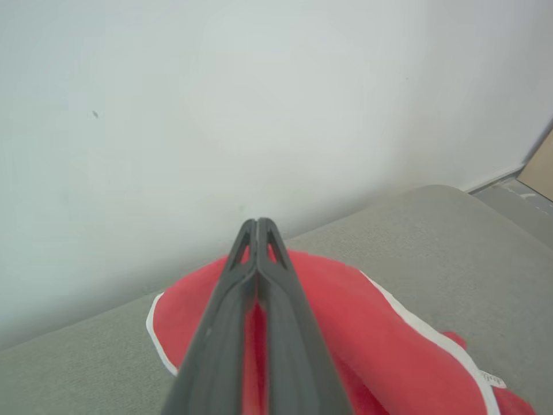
Query: depth from camera for the surface at 243,111
[centimeters]
Result: 48.0
Query: depth from camera for the surface at 60,244
[centimeters]
Result: 44.2
Query: depth from camera for the surface at 36,75
[centimeters]
Result: 30.9
Query: depth from camera for the surface at 317,179
[centimeters]
Result: 67.7
Query: depth from camera for the surface at 30,147
[centimeters]
Result: 34.6
Query: depth from camera for the surface at 79,275
[centimeters]
Result: 49.4
Query: How far is the surface at 317,179 to the surface at 79,275? [centimeters]
Result: 54.1
Query: For the log: distance between the surface at 60,244 and the surface at 30,147? [centimeters]
Result: 17.9
